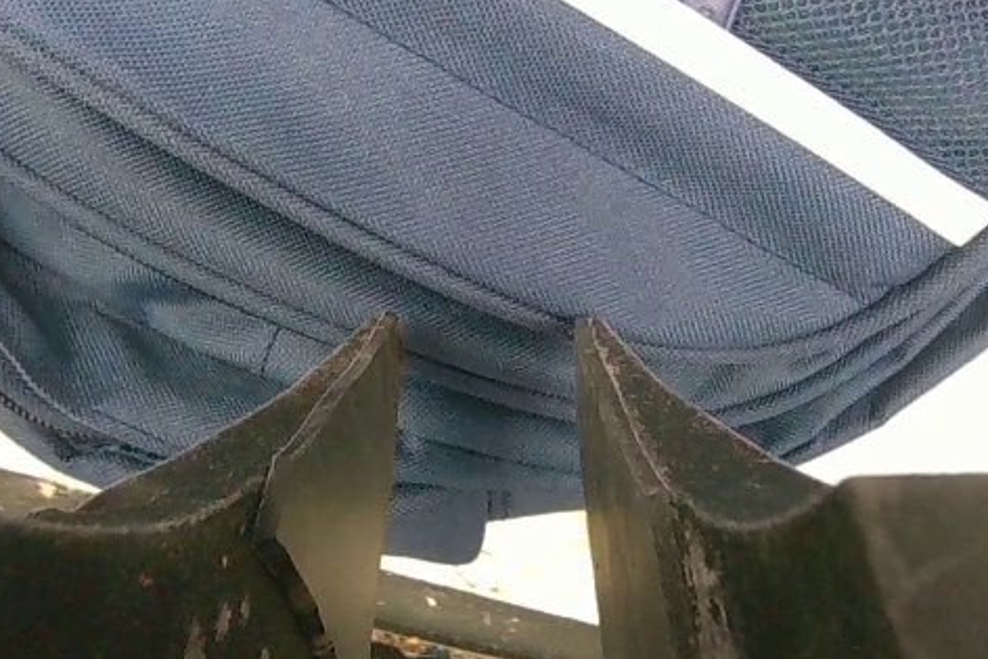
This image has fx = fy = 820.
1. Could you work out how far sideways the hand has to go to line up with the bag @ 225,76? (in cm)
Left by 4.3 cm.
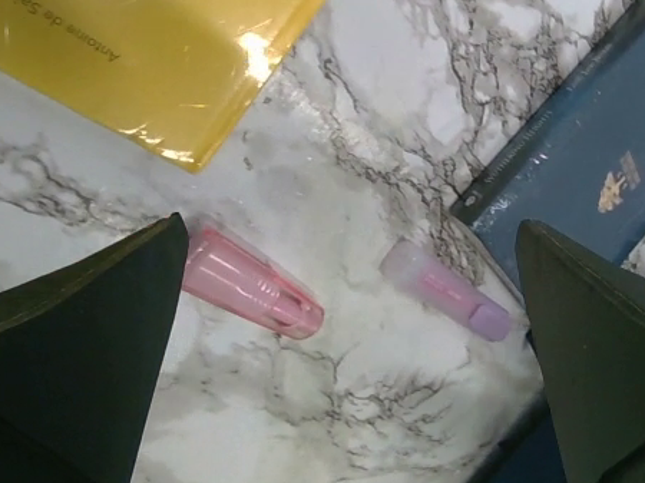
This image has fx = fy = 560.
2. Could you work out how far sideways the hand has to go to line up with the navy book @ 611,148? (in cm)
Right by 15.1 cm.
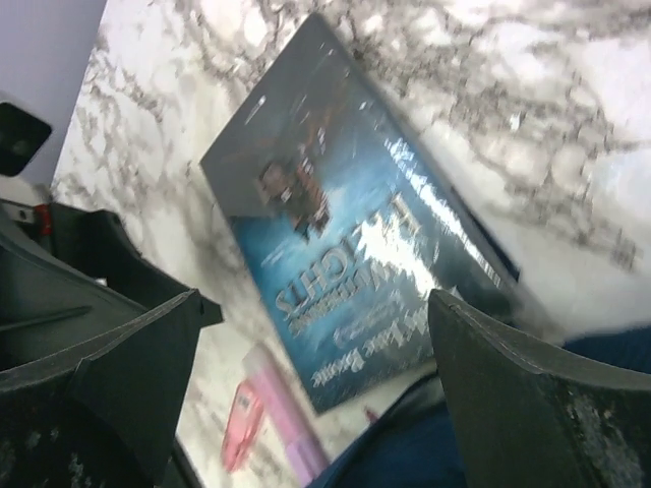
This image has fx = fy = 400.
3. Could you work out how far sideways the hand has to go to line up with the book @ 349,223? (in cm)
Right by 1.9 cm.
